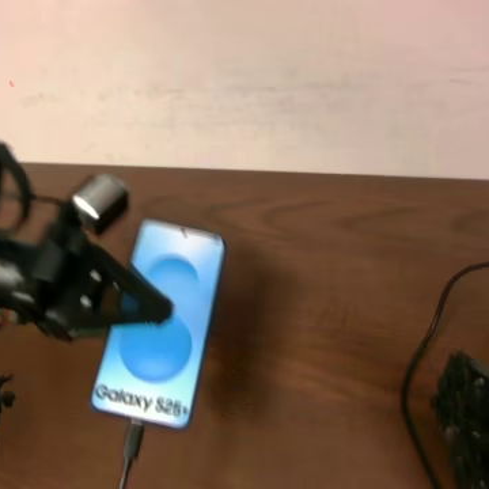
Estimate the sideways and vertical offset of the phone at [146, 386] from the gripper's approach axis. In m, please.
left 0.045 m, then down 0.155 m
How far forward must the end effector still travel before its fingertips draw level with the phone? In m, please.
0.173 m
